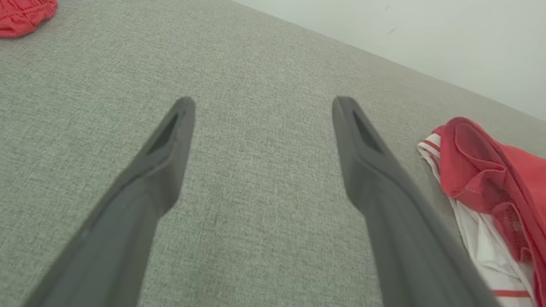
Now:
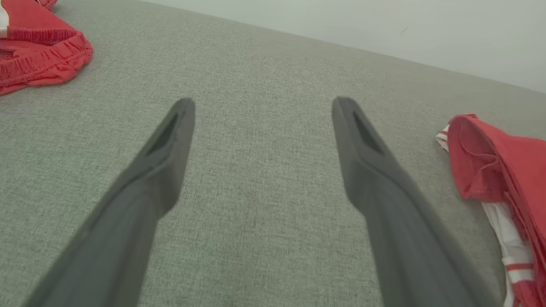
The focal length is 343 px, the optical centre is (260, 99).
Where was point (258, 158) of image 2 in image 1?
[228, 147]
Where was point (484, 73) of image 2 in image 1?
[464, 86]
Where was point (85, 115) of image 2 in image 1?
[37, 77]
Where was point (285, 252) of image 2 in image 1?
[246, 257]
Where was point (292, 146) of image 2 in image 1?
[266, 139]
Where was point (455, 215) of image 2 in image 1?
hidden
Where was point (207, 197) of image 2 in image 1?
hidden
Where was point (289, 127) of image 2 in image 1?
[266, 118]
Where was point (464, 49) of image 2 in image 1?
[449, 59]
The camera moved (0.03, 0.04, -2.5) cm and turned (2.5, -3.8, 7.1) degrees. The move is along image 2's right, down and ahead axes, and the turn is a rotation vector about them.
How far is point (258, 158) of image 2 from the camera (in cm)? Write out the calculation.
In image 1: (228, 147)
Lens distortion: small
Corrected for the turn = (228, 147) rotated by (-2.5, 3.8, -7.1) degrees = (258, 164)
Shift in y = 164 - 158 = 6 px, too small to triangulate
Estimated depth ≈ 25.4 cm
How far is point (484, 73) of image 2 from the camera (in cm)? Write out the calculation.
In image 1: (464, 86)
Lens distortion: small
Corrected for the turn = (464, 86) rotated by (-2.5, 3.8, -7.1) degrees = (493, 73)
Shift in x = 493 - 484 = 9 px, too small to triangulate
Estimated depth ≈ 68.8 cm
